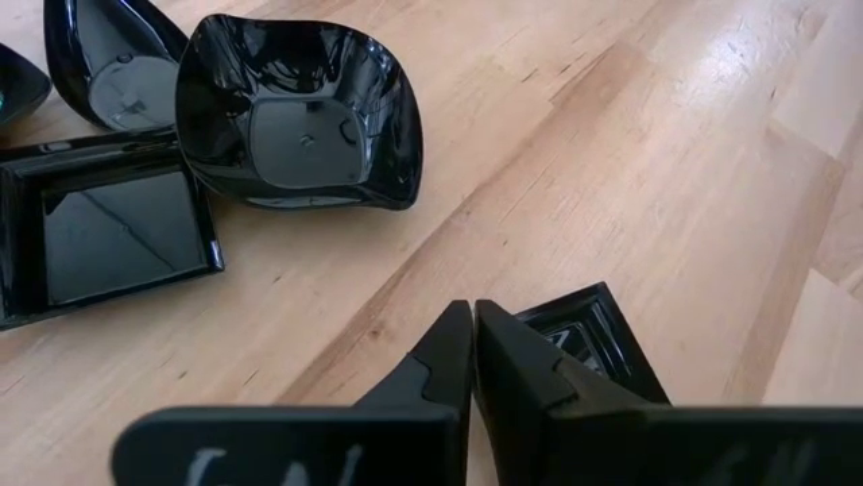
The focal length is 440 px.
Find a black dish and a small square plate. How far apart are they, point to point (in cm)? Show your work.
Black dish: at (301, 130), depth ~ 18.0 cm
Small square plate: at (580, 321), depth ~ 16.1 cm
Gap across the image ~ 13.2 cm
Depth gap = 18.0 - 16.1 = 1.9 cm
Straight-line distance = sqrt(gap across the image**2 + depth gap**2) = sqrt(13.2**2 + 1.9**2) = 13.3 cm
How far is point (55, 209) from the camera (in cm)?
14.9
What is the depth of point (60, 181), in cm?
15.2
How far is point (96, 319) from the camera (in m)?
0.14
